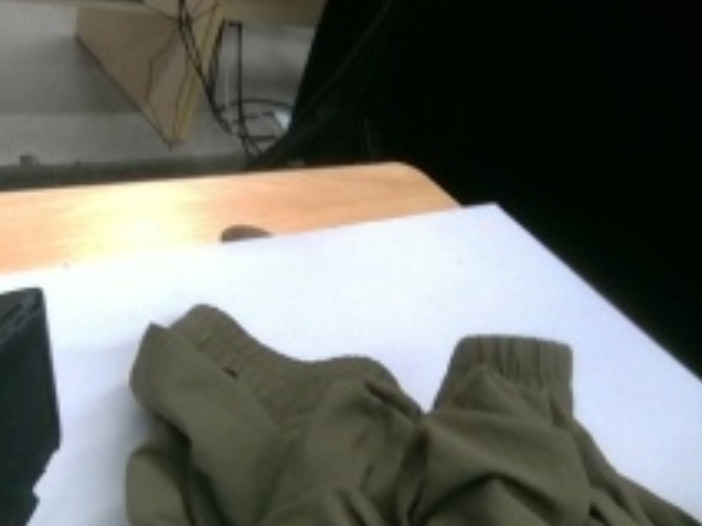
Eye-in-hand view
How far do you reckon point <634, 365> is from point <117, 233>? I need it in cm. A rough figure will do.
38

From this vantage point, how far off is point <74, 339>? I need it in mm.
347

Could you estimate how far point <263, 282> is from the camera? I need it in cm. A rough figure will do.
44

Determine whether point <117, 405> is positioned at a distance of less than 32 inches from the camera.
Yes

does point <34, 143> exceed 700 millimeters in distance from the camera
Yes

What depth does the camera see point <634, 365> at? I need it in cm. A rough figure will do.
53

